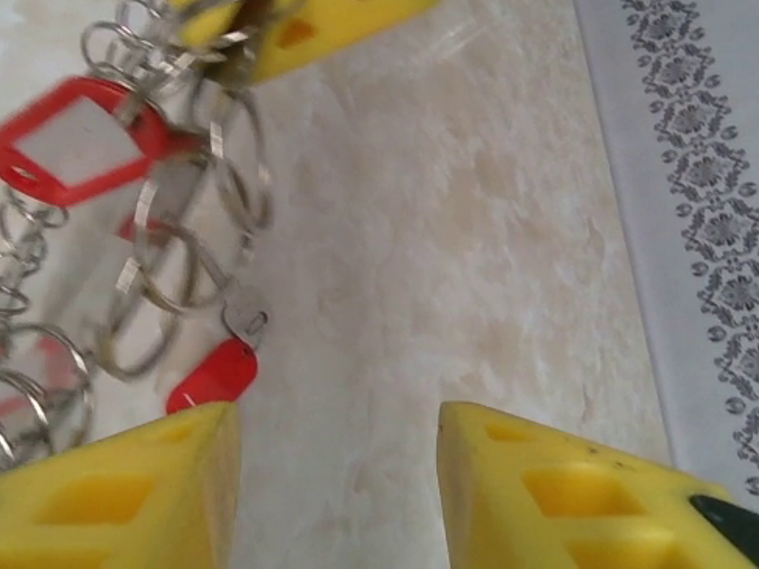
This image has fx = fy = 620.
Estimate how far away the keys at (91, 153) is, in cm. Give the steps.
Actual size ≈ 2.2 cm
Edge pixels: (50, 91), (115, 190)
Size in pixels = √((115 − 50)² + (190 − 91)²) = 118 px
Depth = focal length × actual size ÷ size in pixels = 620 × 2.2 ÷ 118 = 11.6 cm
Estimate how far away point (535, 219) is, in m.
0.482
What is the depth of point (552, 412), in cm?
40.8
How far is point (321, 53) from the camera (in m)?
0.100
